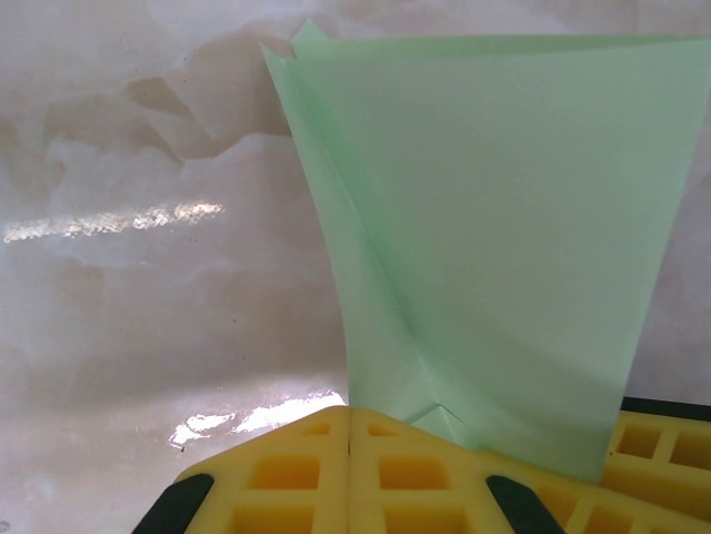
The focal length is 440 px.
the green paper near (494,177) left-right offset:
right by 27 millimeters
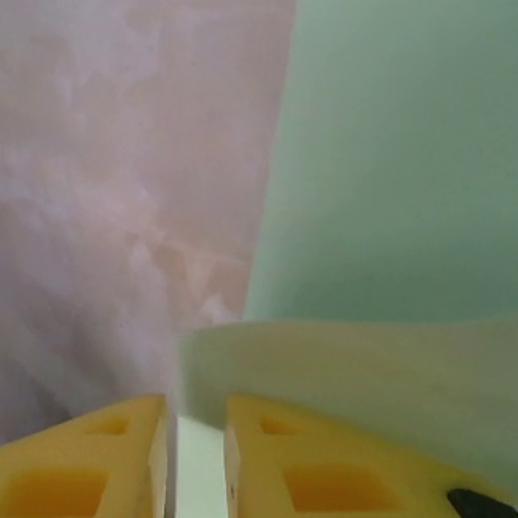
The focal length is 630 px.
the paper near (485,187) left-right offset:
right by 37 millimeters
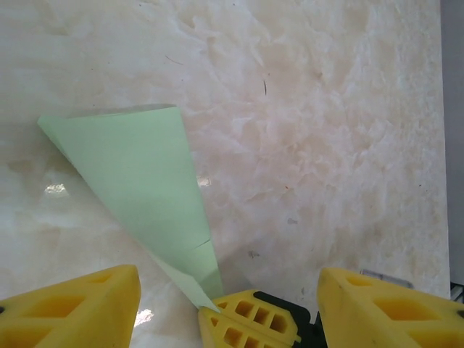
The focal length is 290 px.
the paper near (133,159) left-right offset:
left by 60 millimeters
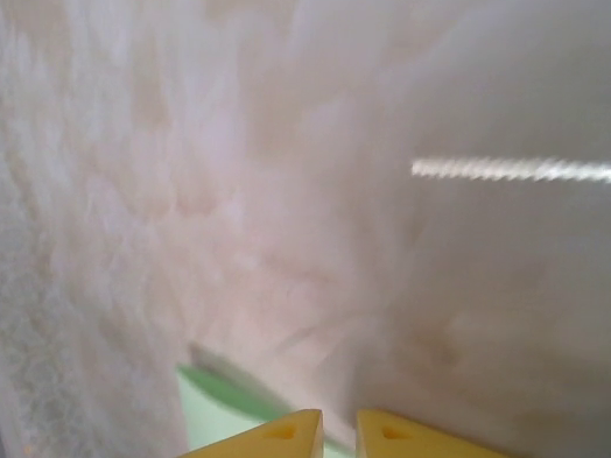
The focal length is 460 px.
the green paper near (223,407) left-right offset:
left by 31 millimeters
